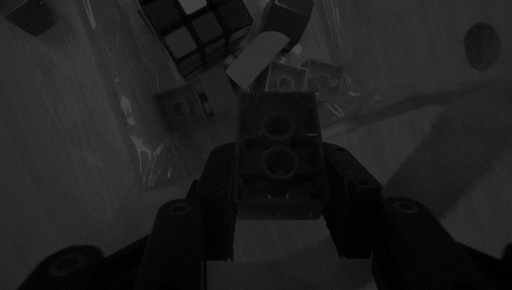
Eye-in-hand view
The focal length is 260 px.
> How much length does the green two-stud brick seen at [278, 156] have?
4.8 cm
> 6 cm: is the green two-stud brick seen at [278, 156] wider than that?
no
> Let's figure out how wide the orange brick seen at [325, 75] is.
3.0 cm
